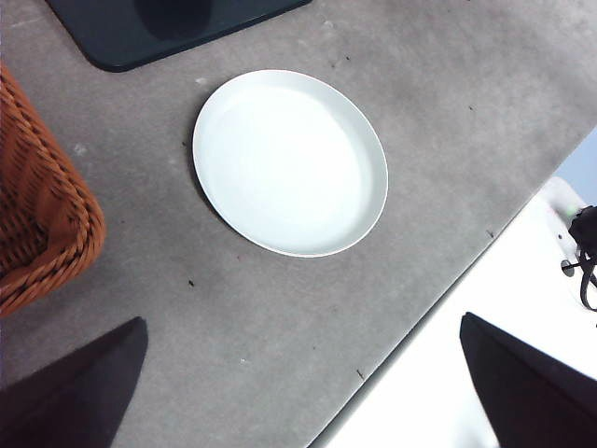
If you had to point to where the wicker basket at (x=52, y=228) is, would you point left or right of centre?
Left.
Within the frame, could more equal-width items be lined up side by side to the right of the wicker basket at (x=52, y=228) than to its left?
Yes.
